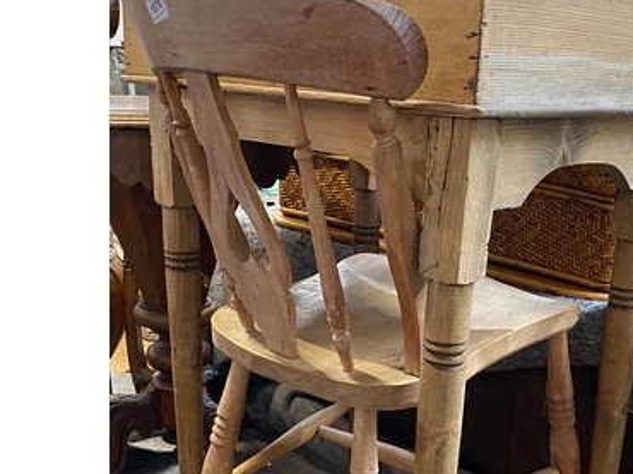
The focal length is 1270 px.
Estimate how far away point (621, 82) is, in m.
1.411
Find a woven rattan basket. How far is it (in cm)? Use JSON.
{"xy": [573, 223], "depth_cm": 179.1}
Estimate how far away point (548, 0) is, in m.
1.300
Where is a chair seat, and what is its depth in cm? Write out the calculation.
Location: (385, 336)
Edges: (221, 349), (577, 315)
Size in pixels = √((577 − 221)² + (349 − 315)²) = 358 px
True size ≈ 44.3 cm
Distance = focal length × true size / size in pixels = 1270 × 44.3 / 358 = 157.2 cm
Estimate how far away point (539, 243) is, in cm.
186.4
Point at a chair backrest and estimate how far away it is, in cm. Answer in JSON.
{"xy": [289, 59], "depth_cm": 127.6}
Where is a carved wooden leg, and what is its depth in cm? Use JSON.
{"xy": [627, 324], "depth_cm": 166.9}
